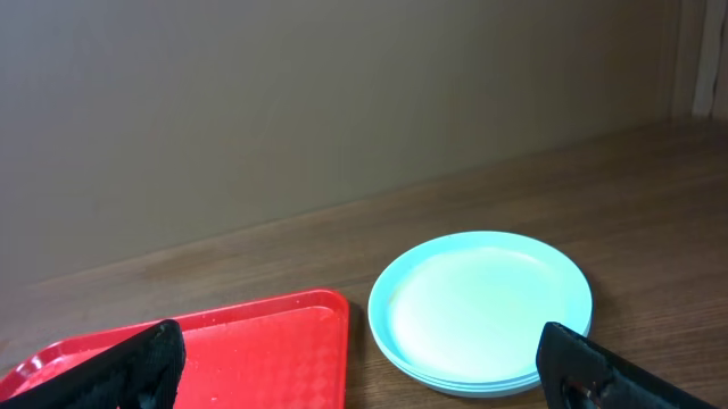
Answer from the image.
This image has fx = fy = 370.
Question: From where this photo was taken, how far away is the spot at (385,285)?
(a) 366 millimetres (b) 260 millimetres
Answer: a

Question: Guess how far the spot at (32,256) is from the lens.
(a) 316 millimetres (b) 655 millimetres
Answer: b

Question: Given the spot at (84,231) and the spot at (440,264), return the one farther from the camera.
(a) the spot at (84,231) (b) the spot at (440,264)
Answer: a

